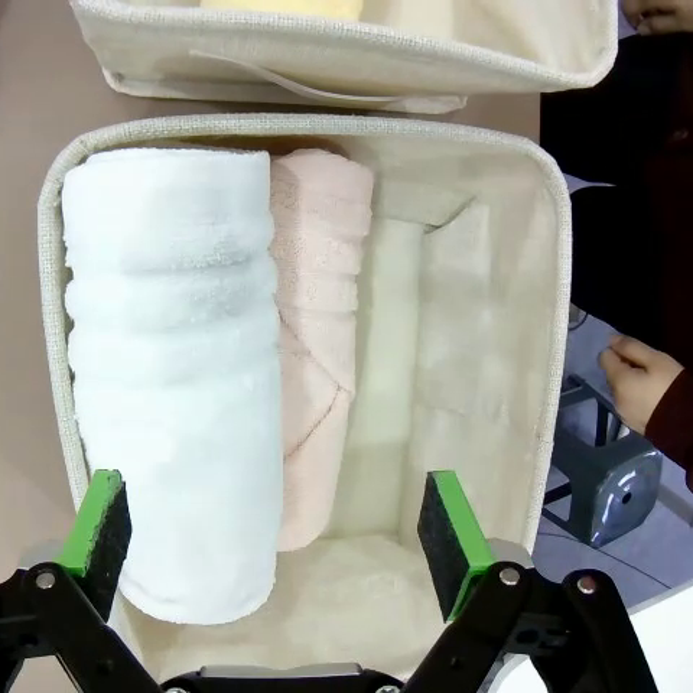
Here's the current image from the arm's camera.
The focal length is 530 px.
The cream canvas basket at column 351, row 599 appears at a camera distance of 11.9 in.
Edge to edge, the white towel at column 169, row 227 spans 3.1 in.
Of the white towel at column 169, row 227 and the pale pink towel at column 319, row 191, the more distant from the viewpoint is the pale pink towel.
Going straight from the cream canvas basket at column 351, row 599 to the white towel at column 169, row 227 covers 10.0 in.
